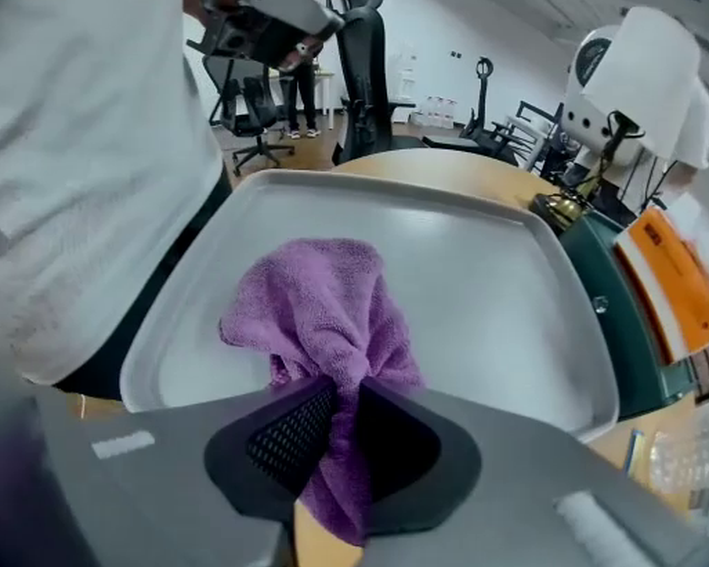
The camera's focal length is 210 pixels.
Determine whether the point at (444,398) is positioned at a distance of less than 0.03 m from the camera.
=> Nope.
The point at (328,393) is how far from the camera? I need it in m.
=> 0.09 m.
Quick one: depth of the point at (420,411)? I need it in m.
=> 0.07 m.
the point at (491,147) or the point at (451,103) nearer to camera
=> The point at (491,147).
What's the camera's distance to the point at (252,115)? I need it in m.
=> 1.22 m.
